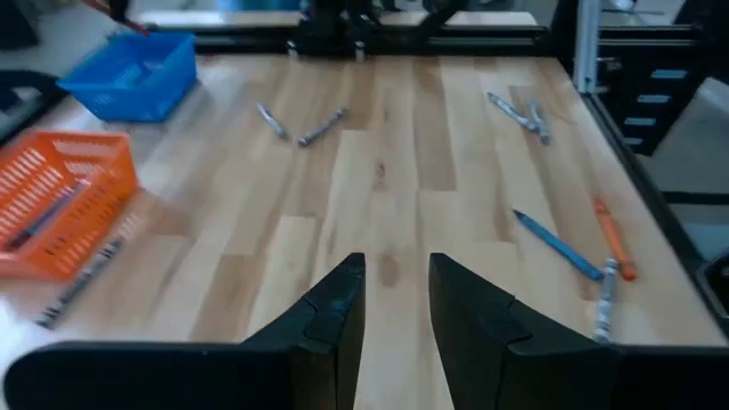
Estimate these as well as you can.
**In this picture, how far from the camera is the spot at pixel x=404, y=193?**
38.3 cm.

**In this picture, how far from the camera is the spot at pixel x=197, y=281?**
31.8 cm.

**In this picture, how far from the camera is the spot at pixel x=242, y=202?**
38.1 cm.

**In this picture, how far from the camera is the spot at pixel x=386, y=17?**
68.8 cm.

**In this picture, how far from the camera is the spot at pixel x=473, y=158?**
41.7 cm.

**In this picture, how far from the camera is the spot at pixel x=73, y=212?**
31.1 cm.

